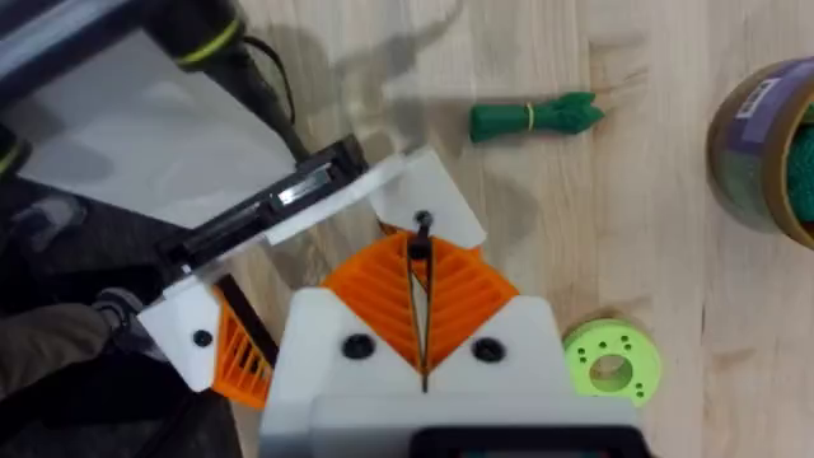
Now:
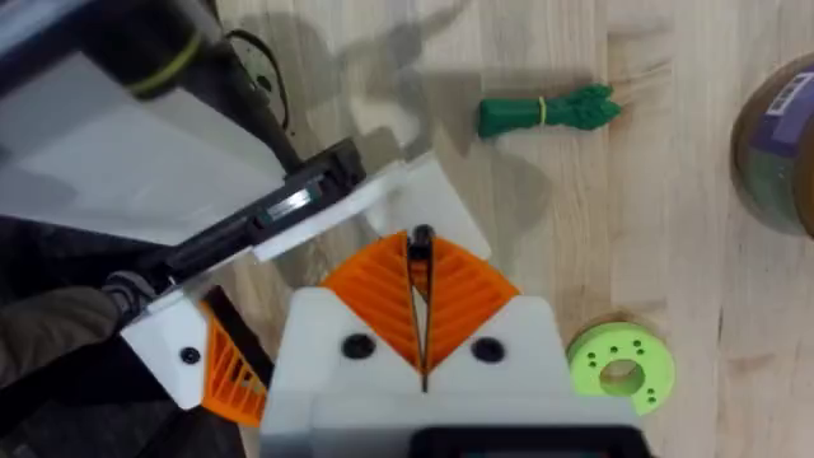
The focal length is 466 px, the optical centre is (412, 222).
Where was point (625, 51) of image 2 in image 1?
[605, 61]
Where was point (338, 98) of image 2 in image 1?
[338, 104]
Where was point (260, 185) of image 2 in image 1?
[271, 172]
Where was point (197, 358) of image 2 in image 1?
[209, 341]
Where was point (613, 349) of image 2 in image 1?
[602, 344]
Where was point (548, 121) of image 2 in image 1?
[536, 125]
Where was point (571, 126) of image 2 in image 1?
[557, 130]
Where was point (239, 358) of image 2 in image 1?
[249, 342]
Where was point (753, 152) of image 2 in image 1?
[726, 152]
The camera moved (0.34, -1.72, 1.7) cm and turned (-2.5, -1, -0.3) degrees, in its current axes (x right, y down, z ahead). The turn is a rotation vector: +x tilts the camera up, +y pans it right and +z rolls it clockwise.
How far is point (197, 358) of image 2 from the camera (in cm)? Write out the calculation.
Same point in image 1: (209, 341)
Lens distortion: small
Corrected for the turn = (209, 341) rotated by (2.5, 1, 0.3) degrees = (220, 318)
Parallax in y = 318 − 358 = -40 px
Pixels from centre = 318 − 222 = 96 px
Depth = (focal length × move down − pixels from centre × move ahead) ÷ parallax = (466 × (-1.72) − 96 × 1.7) ÷ (-40) = (-801.52 − 163.2) ÷ (-40) = -964.72 ÷ (-40) = 24.1 cm
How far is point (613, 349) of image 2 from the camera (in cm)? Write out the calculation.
Same point in image 1: (602, 344)
Lens distortion: small
Corrected for the turn = (602, 344) rotated by (2.5, 1, 0.3) degrees = (609, 324)
Parallax in y = 324 − 349 = -25 px
Pixels from centre = 324 − 222 = 102 px
Depth = (focal length × move down − pixels from centre × move ahead) ÷ parallax = (466 × (-1.72) − 102 × 1.7) ÷ (-25) = (-801.52 − 173.4) ÷ (-25) = -974.92 ÷ (-25) = 39.0 cm
